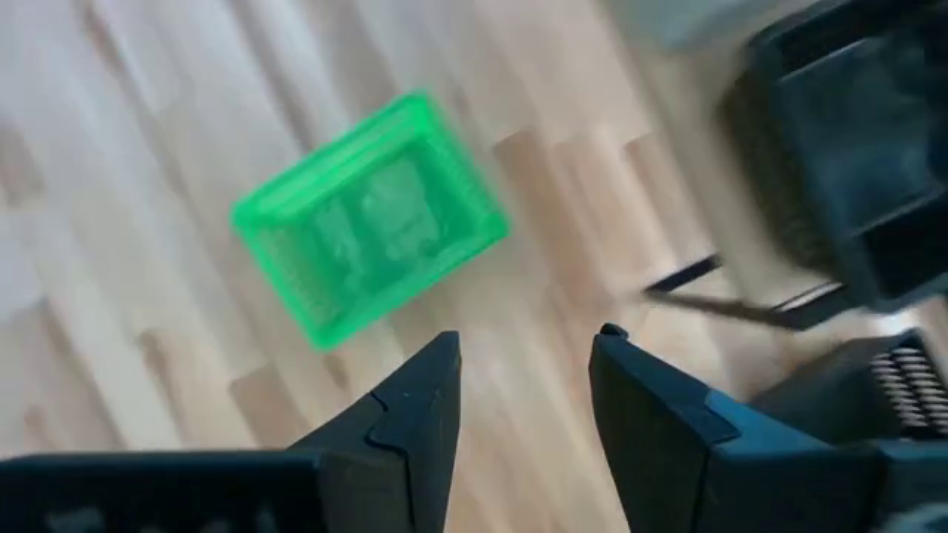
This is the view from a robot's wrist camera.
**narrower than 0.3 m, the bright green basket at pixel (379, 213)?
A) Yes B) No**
A) Yes

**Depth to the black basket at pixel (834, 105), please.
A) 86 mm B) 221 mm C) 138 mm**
B) 221 mm

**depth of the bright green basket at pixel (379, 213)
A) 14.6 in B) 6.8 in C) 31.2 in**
A) 14.6 in

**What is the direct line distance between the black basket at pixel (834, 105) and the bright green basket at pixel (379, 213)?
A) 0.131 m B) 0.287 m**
B) 0.287 m

